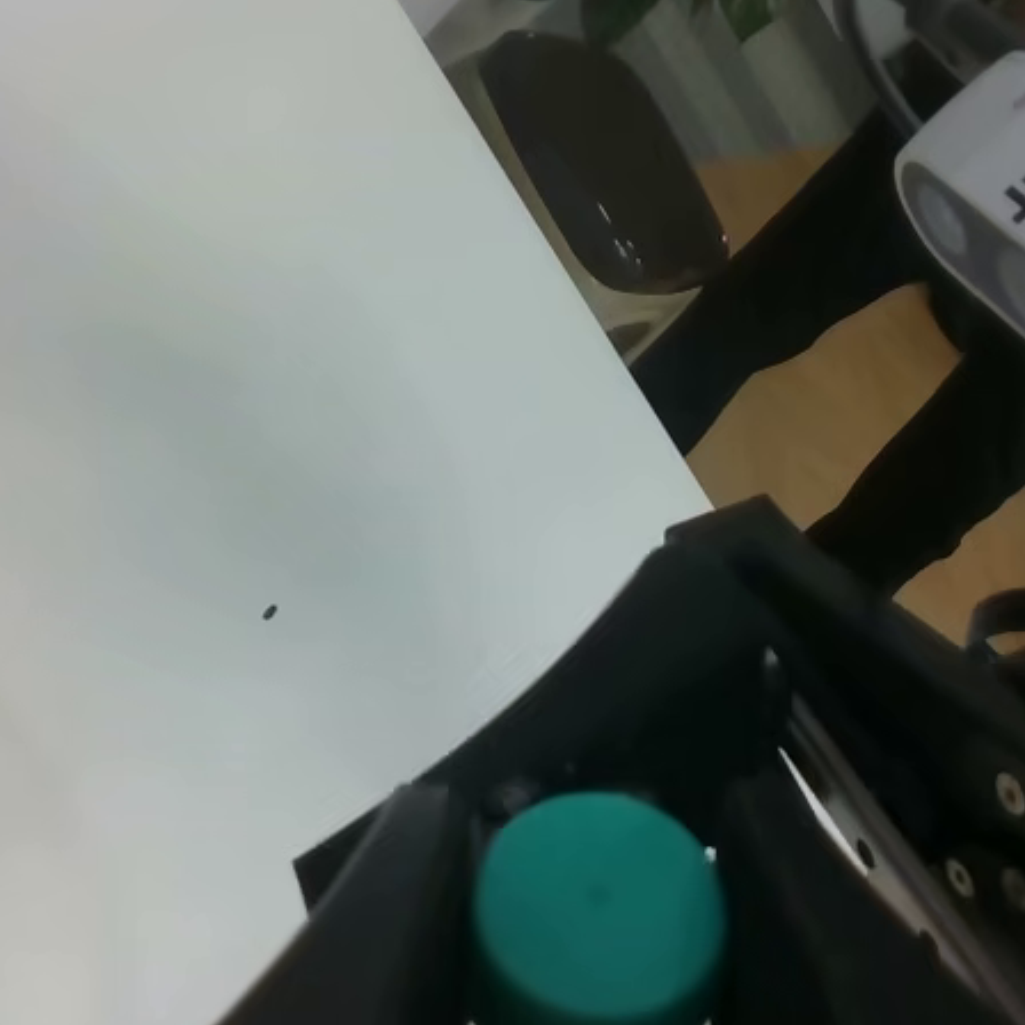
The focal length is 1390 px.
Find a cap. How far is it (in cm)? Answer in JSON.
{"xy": [600, 925], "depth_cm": 10.2}
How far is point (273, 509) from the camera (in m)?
0.440
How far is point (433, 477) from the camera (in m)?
0.497
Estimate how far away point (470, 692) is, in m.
0.466
